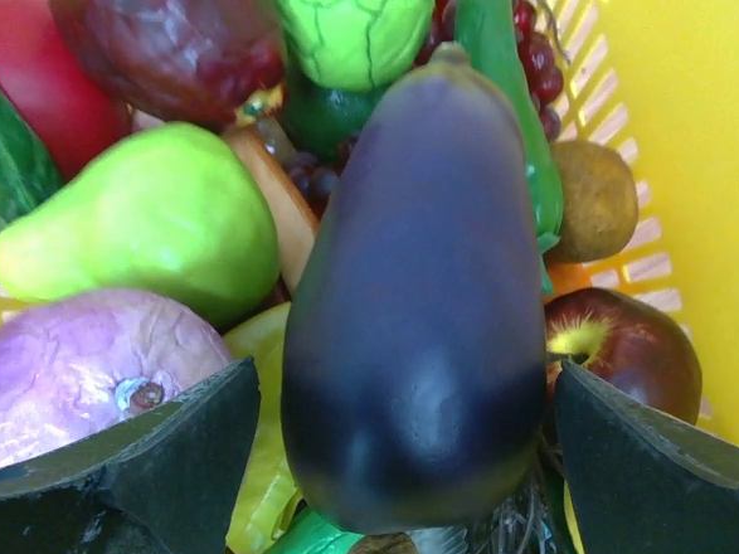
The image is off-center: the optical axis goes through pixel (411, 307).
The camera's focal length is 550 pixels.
Locate the dark eggplant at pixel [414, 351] relative to the gripper fingertips. Express the answer as x, y, z in centimeters on the camera axes x forward, y left, z up.
Answer: (-2.8, -0.2, 0.7)
